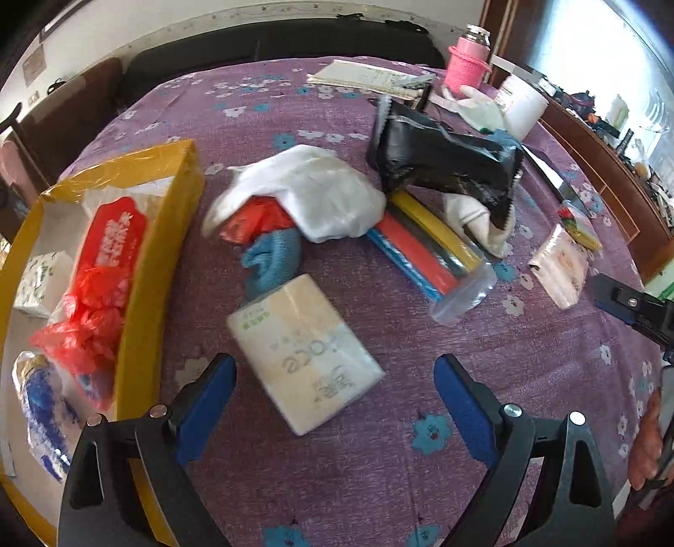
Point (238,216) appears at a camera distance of 12.8cm.
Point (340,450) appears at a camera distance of 10.6cm.
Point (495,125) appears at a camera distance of 28.7cm.
